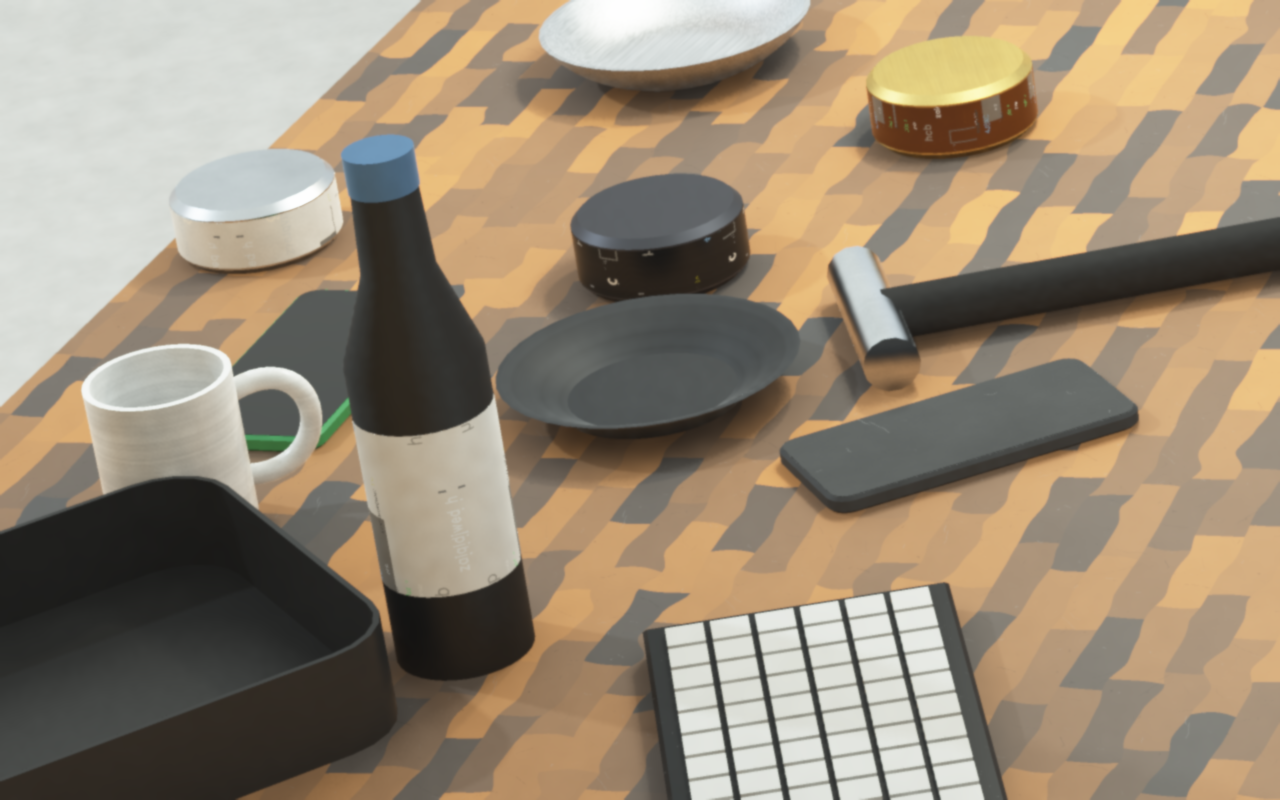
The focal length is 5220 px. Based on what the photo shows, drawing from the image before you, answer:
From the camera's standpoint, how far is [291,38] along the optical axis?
5.397 m

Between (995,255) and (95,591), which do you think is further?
(995,255)

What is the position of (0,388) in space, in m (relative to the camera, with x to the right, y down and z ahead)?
(-0.575, -0.010, 4.695)

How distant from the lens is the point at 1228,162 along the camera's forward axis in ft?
8.442

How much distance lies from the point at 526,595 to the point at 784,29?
2.024ft

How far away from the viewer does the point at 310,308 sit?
2.552m

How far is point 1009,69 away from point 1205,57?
0.128m

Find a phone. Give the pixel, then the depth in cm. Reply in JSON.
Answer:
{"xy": [957, 435], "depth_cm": 232.1}

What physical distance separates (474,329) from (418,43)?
745 mm

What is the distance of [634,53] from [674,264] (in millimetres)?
330

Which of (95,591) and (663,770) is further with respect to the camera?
(95,591)

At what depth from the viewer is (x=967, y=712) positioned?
6.820 feet

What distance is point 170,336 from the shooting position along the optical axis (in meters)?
2.566

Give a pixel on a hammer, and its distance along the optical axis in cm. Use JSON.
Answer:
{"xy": [1029, 289], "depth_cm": 242.7}

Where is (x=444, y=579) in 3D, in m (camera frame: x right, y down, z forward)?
(-0.082, 0.075, 2.176)

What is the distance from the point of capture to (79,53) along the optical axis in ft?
17.872

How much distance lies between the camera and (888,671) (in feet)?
6.932

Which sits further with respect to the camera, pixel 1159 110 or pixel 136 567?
pixel 1159 110

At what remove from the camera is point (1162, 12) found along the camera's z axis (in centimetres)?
276.6
